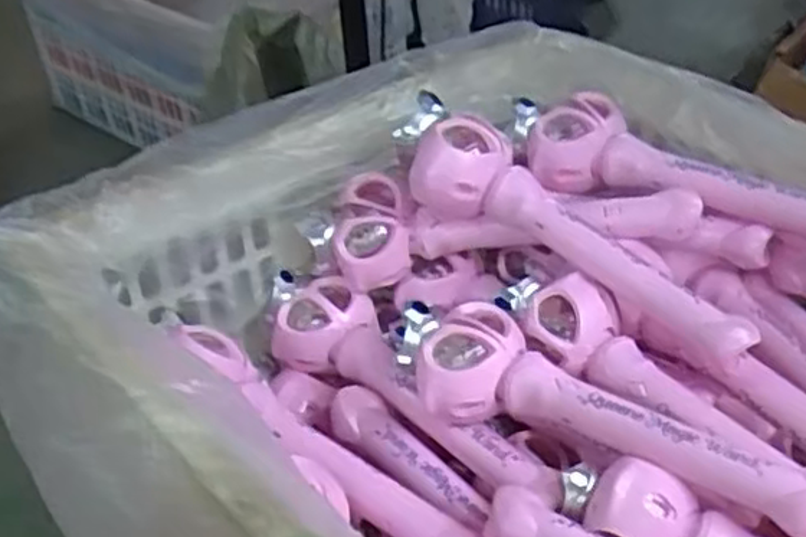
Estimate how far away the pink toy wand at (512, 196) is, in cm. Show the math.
Edges: (417, 147), (759, 337)
Real span ≈ 33.6 cm
Span in pixels = sqrt((759 - 417)^2 + (337 - 147)^2) = 391 px
Focal length ≈ 890 px
Depth = focal length * real span / span in pixels = 890 * 33.6 / 391 = 76.5 cm
